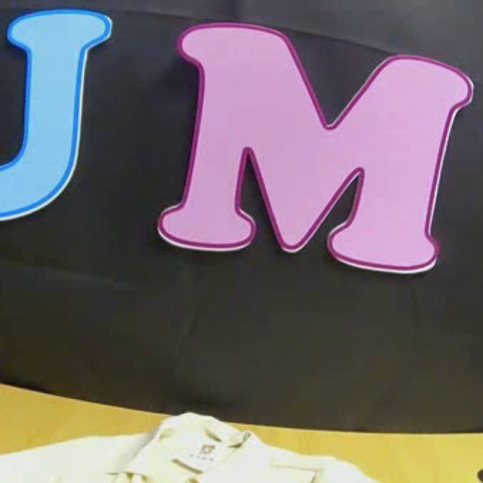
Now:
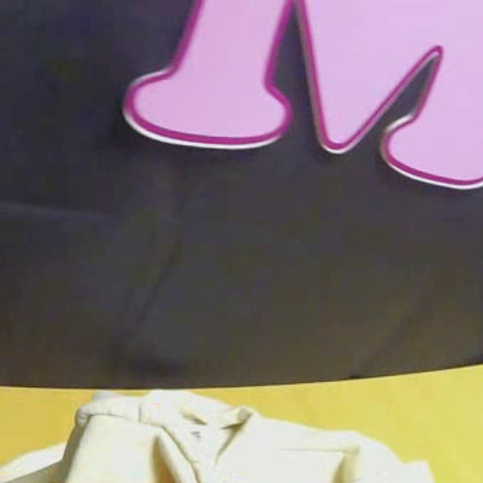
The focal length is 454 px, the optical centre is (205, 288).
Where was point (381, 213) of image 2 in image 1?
[341, 292]
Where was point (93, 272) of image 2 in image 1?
[147, 325]
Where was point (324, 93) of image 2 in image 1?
[276, 213]
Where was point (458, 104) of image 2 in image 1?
[384, 210]
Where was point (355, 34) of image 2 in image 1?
[292, 171]
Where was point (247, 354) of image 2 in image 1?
[258, 397]
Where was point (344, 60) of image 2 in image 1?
[286, 190]
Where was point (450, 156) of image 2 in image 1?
[388, 248]
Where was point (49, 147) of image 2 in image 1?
[119, 246]
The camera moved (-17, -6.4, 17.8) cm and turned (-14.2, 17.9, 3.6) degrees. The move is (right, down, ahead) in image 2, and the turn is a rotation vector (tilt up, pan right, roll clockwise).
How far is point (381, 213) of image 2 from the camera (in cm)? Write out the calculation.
In image 1: (341, 292)
Lens distortion: too large to triangulate
Depth by eye ≈ 39.1 cm
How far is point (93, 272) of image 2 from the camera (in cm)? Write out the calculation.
In image 1: (147, 325)
Lens distortion: too large to triangulate
Depth by eye ≈ 38.4 cm
